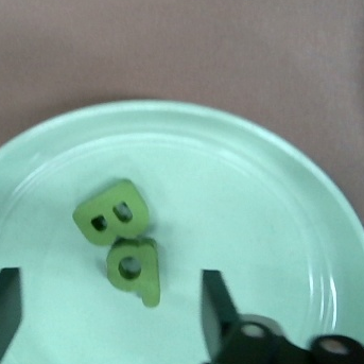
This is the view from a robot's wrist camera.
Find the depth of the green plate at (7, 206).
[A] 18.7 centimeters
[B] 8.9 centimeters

A

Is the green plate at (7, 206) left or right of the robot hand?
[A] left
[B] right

A

